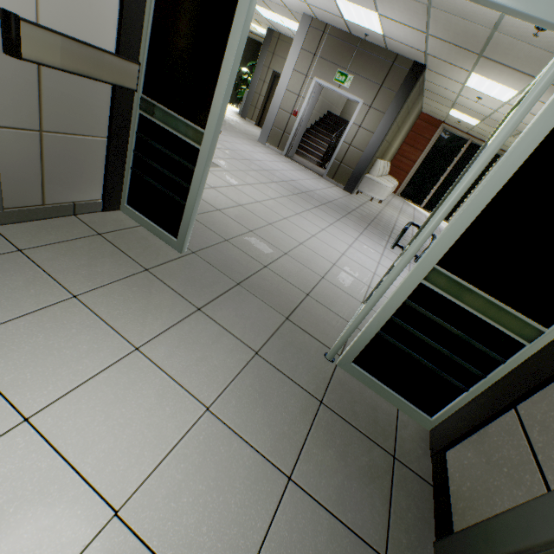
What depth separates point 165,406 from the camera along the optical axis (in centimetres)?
132

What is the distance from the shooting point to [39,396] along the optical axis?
114 cm

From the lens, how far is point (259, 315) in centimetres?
212

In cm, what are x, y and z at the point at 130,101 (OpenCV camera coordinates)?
(-107, -128, 202)

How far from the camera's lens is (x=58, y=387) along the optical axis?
1.20 m

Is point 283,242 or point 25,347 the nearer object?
point 25,347

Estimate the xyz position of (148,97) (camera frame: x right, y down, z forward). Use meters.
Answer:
(-0.93, -1.30, 2.01)

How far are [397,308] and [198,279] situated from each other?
4.75ft

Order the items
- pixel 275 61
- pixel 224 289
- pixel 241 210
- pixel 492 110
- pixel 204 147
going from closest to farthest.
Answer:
1. pixel 204 147
2. pixel 224 289
3. pixel 241 210
4. pixel 492 110
5. pixel 275 61

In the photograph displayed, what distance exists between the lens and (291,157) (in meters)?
9.02

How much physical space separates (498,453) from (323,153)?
10492 millimetres

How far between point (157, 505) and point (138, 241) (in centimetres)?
180

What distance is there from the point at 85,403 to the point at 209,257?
1.49m

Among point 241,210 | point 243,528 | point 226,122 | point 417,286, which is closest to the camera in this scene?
point 243,528

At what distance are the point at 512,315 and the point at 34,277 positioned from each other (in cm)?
264

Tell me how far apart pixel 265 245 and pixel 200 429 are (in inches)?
83.9

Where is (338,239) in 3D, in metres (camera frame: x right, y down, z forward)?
(0.98, -0.59, 4.37)

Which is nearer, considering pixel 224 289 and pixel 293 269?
pixel 224 289

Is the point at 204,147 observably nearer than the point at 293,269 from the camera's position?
Yes

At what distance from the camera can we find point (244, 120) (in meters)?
11.9

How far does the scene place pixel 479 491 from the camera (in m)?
1.30

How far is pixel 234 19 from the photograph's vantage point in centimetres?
156

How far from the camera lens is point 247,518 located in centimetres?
110
